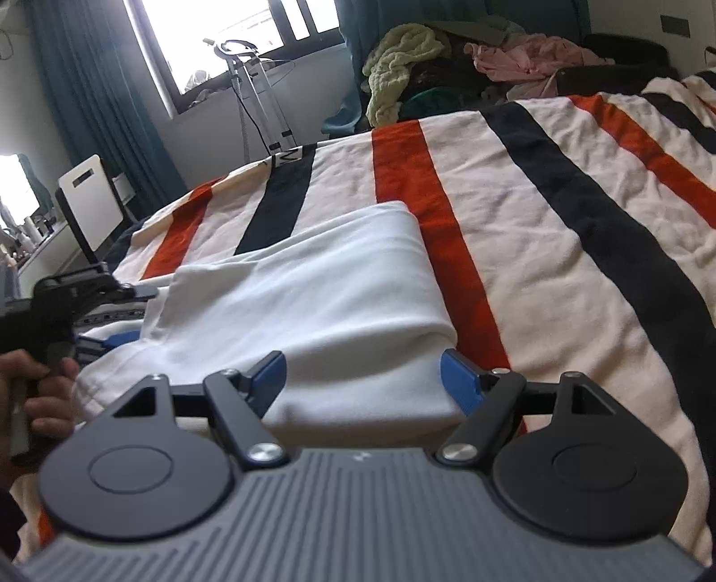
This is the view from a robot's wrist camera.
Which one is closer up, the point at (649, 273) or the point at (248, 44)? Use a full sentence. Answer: In the depth comparison of the point at (649, 273) and the point at (248, 44), the closer one is the point at (649, 273).
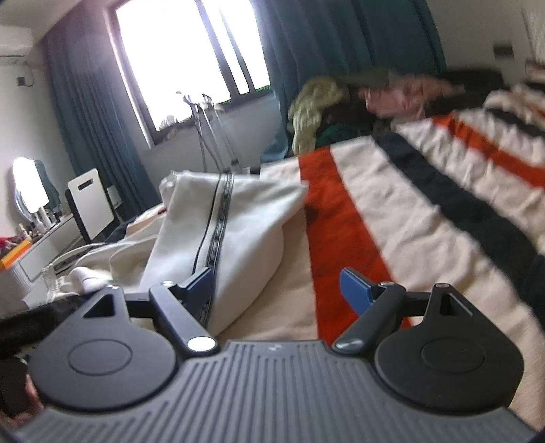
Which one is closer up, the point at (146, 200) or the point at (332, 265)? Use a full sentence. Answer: In the depth comparison of the point at (146, 200) and the point at (332, 265), the closer one is the point at (332, 265).
